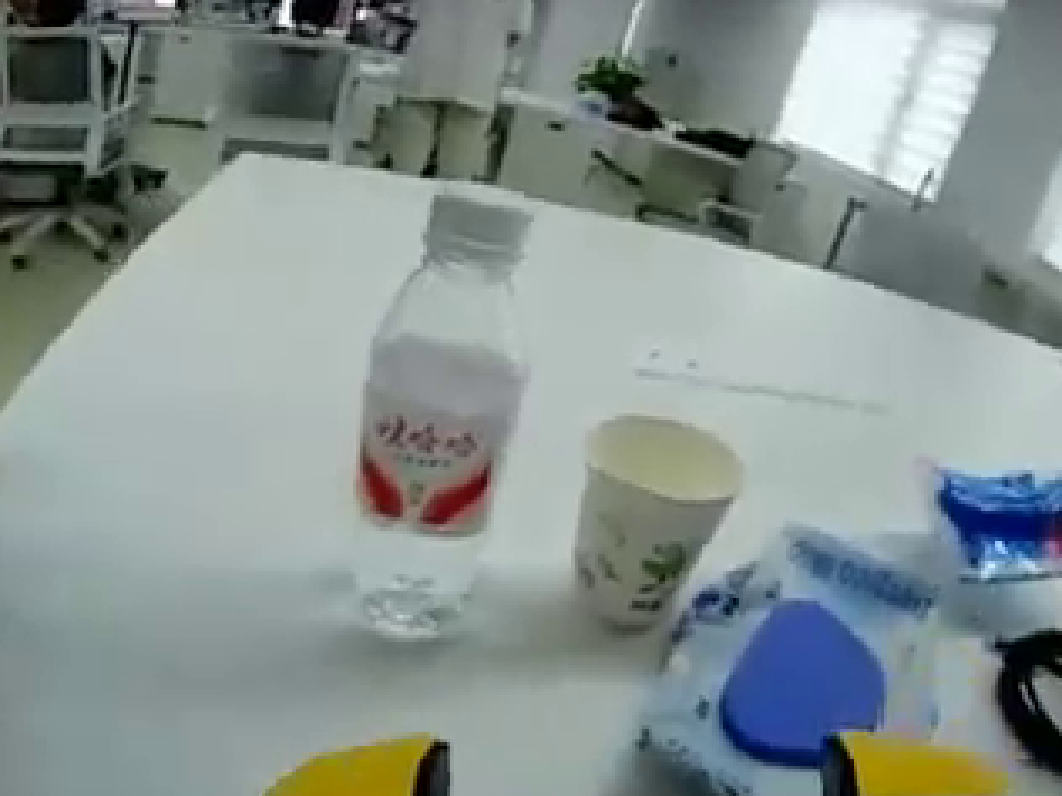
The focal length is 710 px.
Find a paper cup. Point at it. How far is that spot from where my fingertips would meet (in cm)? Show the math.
Where the fingertips would meet: at (621, 707), depth ≈ 12.4 cm
Paper cup: at (653, 522), depth ≈ 28.5 cm
Ahead = object depth − fingertip depth = 28.5 − 12.4 = 16.1 cm
Right of the fingertips ≈ 1.0 cm
Down from the fingertips ≈ -1.5 cm
Total distance = √(ahead² + right² + down²) = √(16.1² + 1.0² + (-1.5)²) = 16.2 cm
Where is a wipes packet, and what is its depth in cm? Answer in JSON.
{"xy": [798, 680], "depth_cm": 30.9}
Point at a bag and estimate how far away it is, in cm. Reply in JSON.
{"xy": [1006, 518], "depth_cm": 41.8}
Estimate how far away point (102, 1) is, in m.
2.05
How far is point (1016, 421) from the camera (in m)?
0.88
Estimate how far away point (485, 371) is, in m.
0.22
